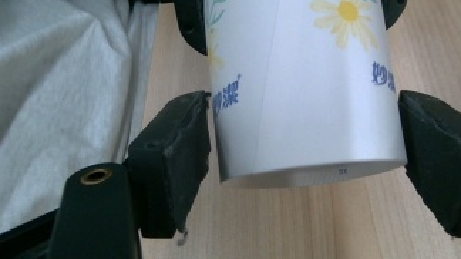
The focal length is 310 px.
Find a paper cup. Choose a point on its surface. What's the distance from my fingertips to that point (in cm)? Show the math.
Where the fingertips would meet: at (301, 113), depth ≈ 11.2 cm
Paper cup: at (308, 124), depth ≈ 7.1 cm
Forward = object depth - fingertip depth = 7.1 - 11.2 = -4.1 cm
Right of the fingertips ≈ -0.2 cm
Down from the fingertips ≈ 0.0 cm
Distance = √(forward² + right² + down²) = √((-4.1)² + (-0.2)² + 0.0²) = 4.1 cm
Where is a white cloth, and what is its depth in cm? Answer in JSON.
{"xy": [64, 44], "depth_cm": 20.6}
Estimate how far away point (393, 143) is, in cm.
7.6
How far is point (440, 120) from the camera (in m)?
0.07
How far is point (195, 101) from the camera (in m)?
0.09
